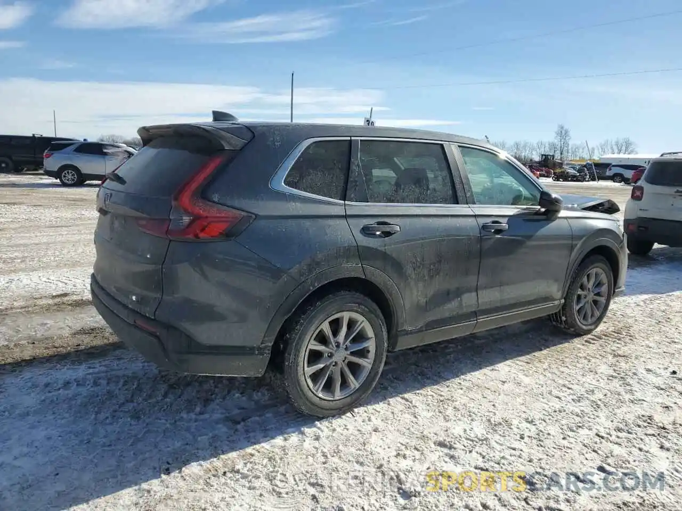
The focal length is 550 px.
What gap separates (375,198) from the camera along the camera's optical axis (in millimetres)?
3600

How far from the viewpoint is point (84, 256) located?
7816 millimetres

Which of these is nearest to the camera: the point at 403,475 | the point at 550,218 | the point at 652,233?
the point at 403,475

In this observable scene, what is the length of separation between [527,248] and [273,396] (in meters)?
2.24

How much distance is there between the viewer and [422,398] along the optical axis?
3742 mm

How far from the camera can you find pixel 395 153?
3814mm

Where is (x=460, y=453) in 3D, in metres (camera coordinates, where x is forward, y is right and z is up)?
(3.07, 0.67, -1.11)

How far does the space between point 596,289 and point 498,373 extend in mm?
1602

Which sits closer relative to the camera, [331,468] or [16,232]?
[331,468]

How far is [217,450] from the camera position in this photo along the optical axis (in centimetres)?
305

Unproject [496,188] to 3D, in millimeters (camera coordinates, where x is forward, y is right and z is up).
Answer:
(4348, 1228, 531)

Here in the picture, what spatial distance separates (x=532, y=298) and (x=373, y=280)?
1713 millimetres

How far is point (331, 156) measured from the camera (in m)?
3.49

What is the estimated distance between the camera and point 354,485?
9.12 ft

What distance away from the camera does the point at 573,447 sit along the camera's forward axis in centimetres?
318

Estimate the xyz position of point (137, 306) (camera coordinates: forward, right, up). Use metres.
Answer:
(3.13, -1.15, -0.29)

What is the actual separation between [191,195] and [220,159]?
0.28 m

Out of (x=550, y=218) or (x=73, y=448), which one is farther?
(x=550, y=218)

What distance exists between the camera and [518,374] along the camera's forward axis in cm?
421

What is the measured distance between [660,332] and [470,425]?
2.93 meters

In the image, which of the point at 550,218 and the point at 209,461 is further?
the point at 550,218

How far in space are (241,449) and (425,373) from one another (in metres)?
1.62

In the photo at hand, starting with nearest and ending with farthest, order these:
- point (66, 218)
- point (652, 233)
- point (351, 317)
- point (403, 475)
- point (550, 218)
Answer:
point (403, 475) → point (351, 317) → point (550, 218) → point (652, 233) → point (66, 218)
